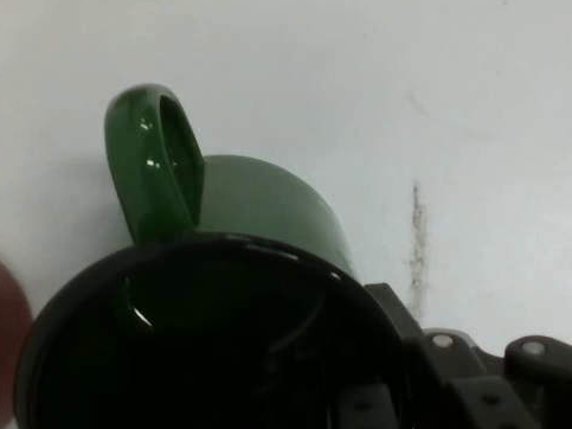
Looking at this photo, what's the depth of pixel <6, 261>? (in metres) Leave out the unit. 0.268
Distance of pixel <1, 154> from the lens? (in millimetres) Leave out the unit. 271
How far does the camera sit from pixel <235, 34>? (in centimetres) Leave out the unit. 27.2
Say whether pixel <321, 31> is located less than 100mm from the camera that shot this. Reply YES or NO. NO.
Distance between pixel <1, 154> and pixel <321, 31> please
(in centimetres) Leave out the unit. 13.0
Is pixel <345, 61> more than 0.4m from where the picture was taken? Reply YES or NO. NO.
